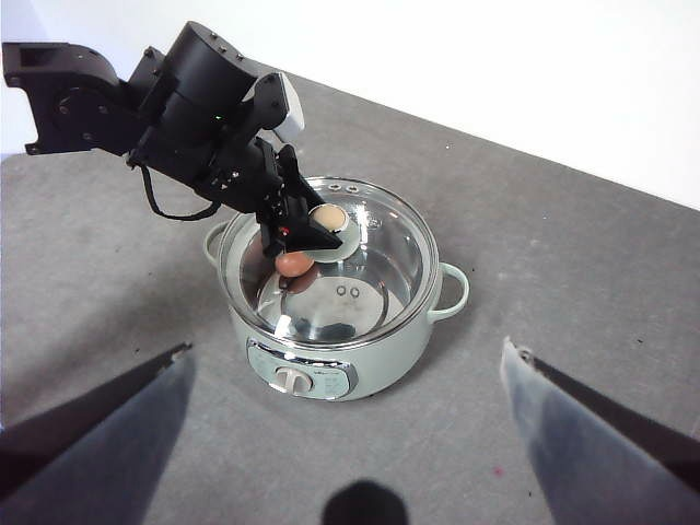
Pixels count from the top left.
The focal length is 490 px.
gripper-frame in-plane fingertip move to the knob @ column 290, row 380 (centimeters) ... left 6.7, down 21.7
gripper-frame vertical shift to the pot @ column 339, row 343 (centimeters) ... down 17.6
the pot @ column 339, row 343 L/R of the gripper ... left
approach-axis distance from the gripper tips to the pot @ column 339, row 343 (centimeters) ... 30.1
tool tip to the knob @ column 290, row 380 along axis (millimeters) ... 300
